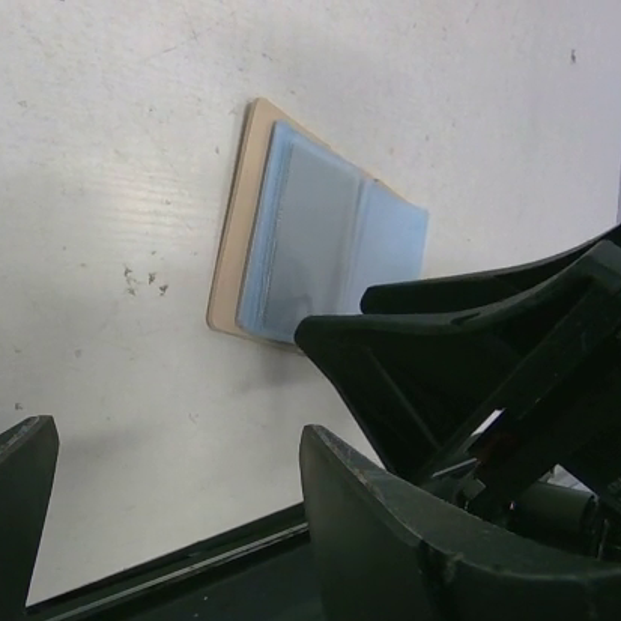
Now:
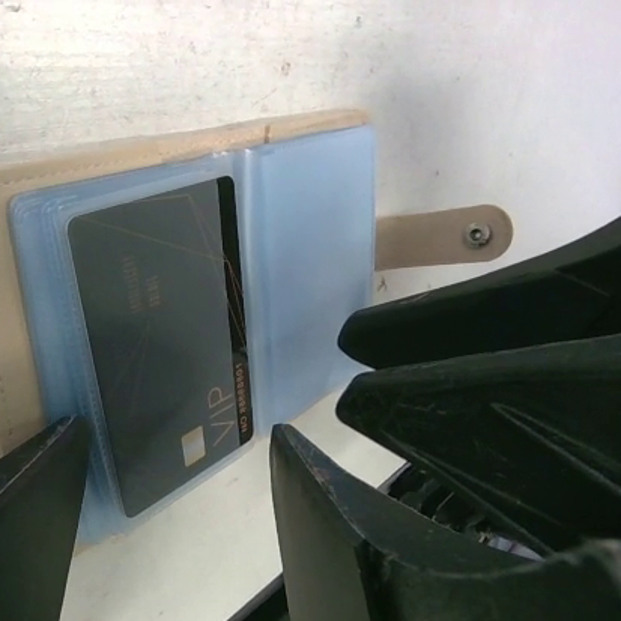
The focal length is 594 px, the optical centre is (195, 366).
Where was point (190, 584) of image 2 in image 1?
hidden
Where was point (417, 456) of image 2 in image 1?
moved
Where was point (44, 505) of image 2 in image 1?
on the gripper
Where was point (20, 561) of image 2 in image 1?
on the gripper
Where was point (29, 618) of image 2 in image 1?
on the gripper
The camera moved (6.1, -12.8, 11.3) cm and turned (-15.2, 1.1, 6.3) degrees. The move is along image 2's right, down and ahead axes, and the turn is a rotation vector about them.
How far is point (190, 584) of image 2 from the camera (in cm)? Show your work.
Same point in image 1: hidden, so can't triangulate
Estimated depth ≈ 20.8 cm
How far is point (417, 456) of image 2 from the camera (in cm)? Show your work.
Same point in image 1: it moved, so can't triangulate
Estimated depth ≈ 14.9 cm
